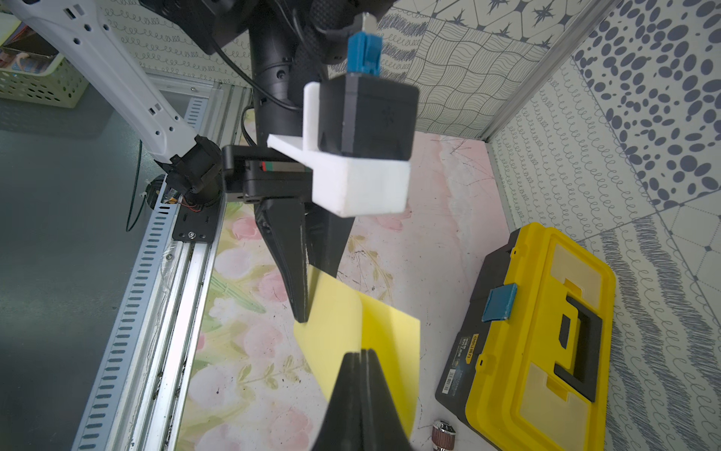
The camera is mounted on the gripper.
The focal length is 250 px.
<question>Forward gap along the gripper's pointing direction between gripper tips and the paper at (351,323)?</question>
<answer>The fingertips would draw even with the paper at (351,323) after a forward move of 0.9in.</answer>
